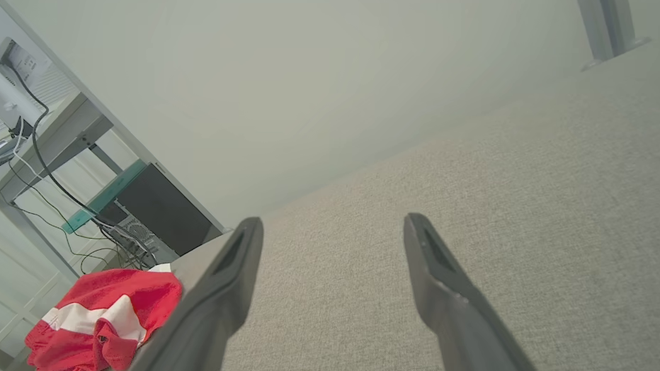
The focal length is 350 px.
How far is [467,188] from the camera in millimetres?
303

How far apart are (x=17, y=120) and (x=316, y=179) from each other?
100.8 centimetres

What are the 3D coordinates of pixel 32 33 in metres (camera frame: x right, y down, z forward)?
(-0.656, -0.336, 0.759)

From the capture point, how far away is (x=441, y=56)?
2.086 feet

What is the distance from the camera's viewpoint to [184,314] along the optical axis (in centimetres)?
7.2

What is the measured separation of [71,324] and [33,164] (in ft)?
2.916

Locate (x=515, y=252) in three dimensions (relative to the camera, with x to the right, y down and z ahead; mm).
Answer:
(120, 43, 225)

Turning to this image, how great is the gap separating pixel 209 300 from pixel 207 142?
0.825m

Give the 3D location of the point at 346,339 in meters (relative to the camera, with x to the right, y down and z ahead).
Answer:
(0.012, 0.112, 0.250)

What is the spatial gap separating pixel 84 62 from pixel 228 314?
93.0 centimetres

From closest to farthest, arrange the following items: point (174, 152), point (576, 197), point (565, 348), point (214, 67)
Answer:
point (565, 348), point (576, 197), point (214, 67), point (174, 152)

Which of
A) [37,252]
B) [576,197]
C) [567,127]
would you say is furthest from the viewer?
[37,252]

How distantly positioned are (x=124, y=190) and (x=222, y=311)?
5.515 ft

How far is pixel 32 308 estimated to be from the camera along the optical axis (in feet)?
6.626

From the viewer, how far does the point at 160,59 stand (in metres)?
0.744

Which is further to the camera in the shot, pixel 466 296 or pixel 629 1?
pixel 629 1

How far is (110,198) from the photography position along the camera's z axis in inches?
54.89

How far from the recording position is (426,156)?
404 millimetres

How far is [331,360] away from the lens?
9.60 inches

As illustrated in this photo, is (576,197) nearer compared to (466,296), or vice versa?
(466,296)

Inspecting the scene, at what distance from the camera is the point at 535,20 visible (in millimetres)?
575

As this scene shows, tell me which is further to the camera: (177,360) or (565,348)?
(565,348)
